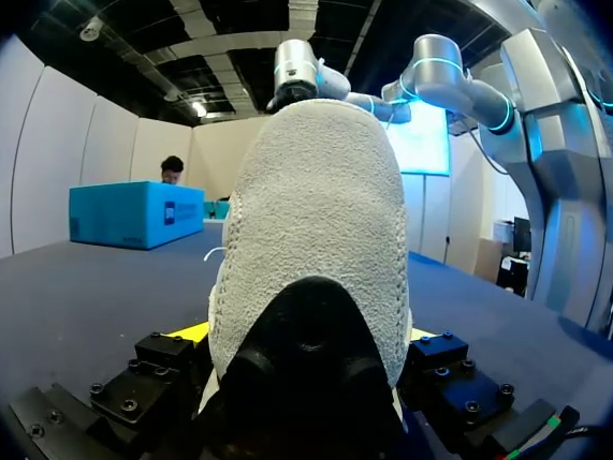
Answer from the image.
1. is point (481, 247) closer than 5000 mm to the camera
yes
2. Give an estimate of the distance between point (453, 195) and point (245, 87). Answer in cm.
Roughly 416.4 cm.
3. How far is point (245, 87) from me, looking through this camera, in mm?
It's about 3818 mm away.
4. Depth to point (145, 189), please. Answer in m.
Depth: 0.364 m.
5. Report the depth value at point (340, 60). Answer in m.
That's 3.258 m.
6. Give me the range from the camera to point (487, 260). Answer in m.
Roughly 2.217 m from the viewpoint.
